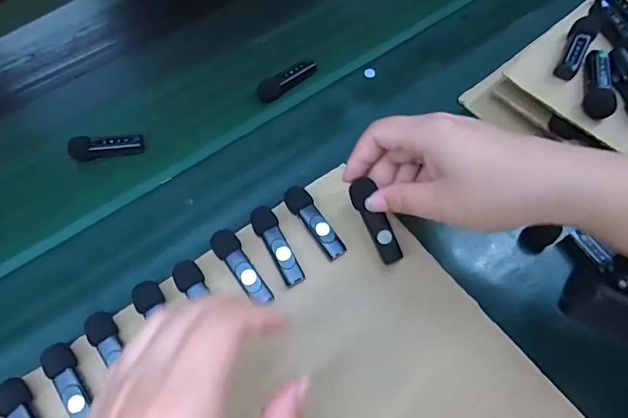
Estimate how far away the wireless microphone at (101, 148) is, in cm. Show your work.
Edges: (67, 149), (144, 145)
Real size parallel to the image plane ≈ 6.9 cm
Size in pixels = sqrt((144 - 67)^2 + (149 - 145)^2) = 77 px
Focal length ≈ 460 px
Distance from the camera = focal length * real size / size in pixels = 460 * 6.9 / 77 = 41.2 cm
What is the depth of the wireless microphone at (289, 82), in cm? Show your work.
Edges: (257, 97), (315, 62)
Real size parallel to the image plane ≈ 6.5 cm
Size in pixels = sqrt((315 - 257)^2 + (97 - 62)^2) = 68 px
Distance from the camera = focal length * real size / size in pixels = 460 * 6.5 / 68 = 44.0 cm
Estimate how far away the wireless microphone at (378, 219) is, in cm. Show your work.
Edges: (358, 179), (391, 264)
Real size parallel to the image plane ≈ 6.3 cm
Size in pixels = sqrt((391 - 358)^2 + (264 - 179)^2) = 91 px
Distance from the camera = focal length * real size / size in pixels = 460 * 6.3 / 91 = 31.8 cm
